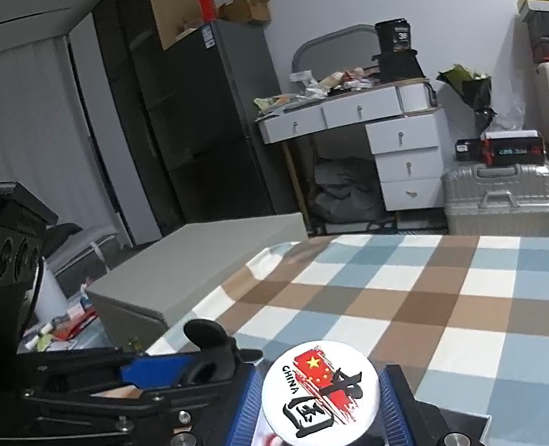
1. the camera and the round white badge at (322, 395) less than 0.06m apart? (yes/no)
No.
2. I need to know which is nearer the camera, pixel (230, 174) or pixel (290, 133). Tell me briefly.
Pixel (290, 133) is nearer.
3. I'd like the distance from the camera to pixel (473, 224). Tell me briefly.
Estimated at 1.25m.
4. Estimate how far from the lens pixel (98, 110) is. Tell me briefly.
Somewhere near 2.79m.
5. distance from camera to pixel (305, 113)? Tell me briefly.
Around 1.78m.
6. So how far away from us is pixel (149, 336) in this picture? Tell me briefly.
0.53m.
